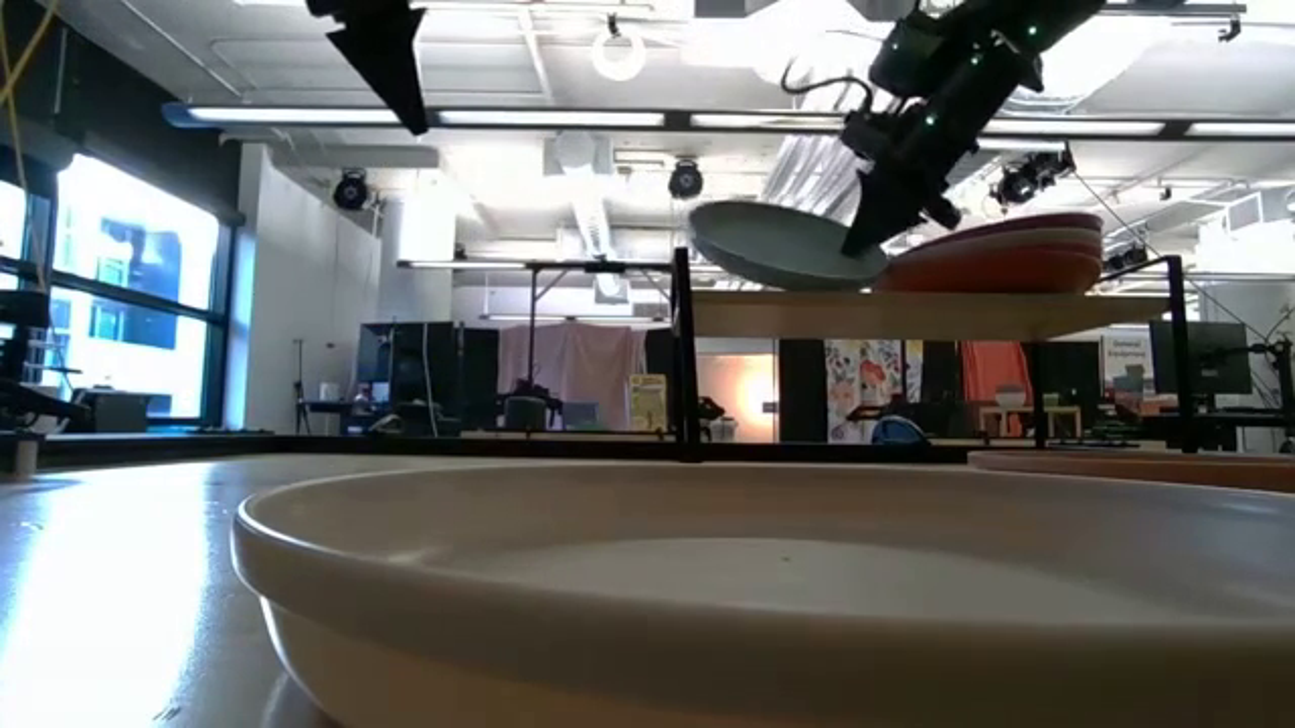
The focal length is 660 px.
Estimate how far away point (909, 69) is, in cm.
62.2
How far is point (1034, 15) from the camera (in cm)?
53.9
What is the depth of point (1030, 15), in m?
0.539
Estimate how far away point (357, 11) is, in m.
0.379
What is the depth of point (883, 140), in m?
0.549
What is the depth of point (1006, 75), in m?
0.570
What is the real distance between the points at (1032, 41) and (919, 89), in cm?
9.7
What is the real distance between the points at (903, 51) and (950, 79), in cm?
6.2
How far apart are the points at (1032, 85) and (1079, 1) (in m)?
0.067
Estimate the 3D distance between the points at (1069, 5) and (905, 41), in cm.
13.4
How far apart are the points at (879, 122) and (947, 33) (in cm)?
9.3
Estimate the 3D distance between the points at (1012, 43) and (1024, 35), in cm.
2.1
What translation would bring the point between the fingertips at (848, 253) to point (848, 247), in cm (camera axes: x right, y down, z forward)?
-0.1, -0.5, -0.4
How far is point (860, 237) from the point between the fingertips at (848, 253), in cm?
2.2
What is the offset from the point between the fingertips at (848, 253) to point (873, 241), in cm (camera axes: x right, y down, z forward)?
1.8, -0.9, -1.8
